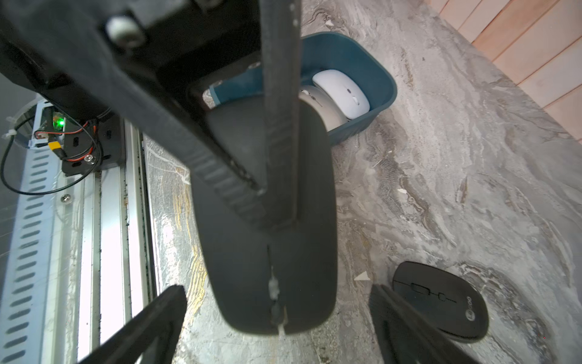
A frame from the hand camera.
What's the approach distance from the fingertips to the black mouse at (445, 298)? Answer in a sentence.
The approach depth from the fingertips to the black mouse at (445, 298) is about 7.5 cm.
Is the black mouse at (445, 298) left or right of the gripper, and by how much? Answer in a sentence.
The lateral offset of the black mouse at (445, 298) from the gripper fingertips is 17.0 cm right.
